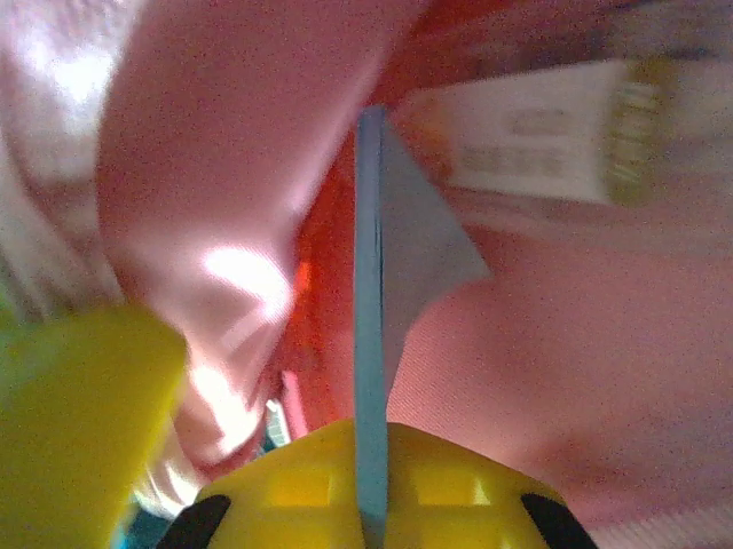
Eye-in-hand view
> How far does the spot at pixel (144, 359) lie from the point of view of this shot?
It's about 6.9 centimetres away.
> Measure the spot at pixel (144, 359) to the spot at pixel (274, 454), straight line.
Roughly 2.6 centimetres.
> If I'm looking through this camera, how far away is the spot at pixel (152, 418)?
It's about 6.9 centimetres away.
